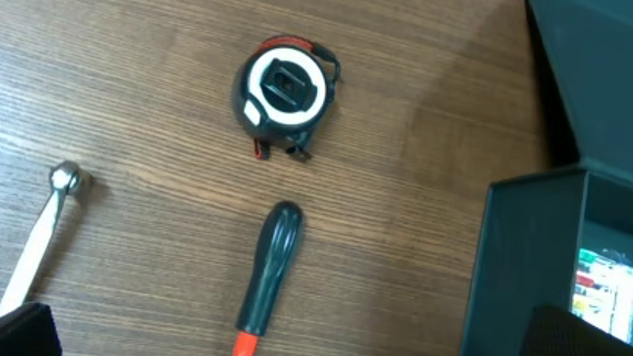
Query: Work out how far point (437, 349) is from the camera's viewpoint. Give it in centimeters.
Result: 31.8
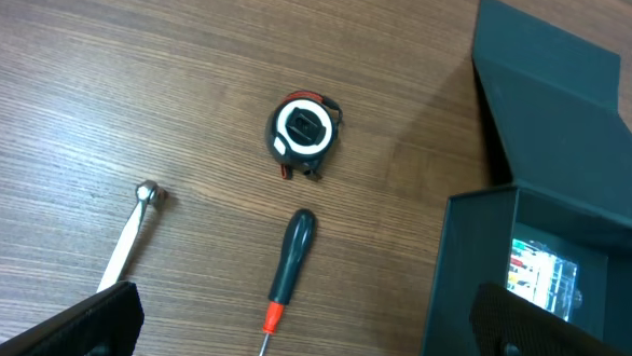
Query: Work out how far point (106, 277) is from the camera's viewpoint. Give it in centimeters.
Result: 24.8
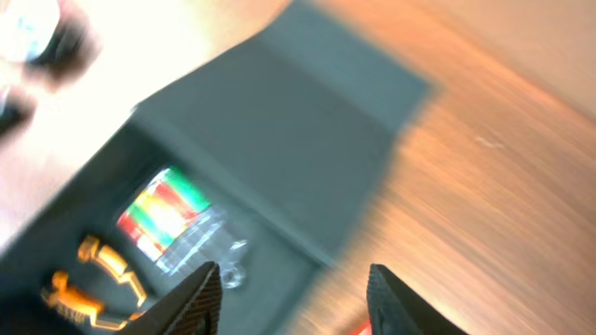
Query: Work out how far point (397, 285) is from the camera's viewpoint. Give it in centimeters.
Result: 7.6
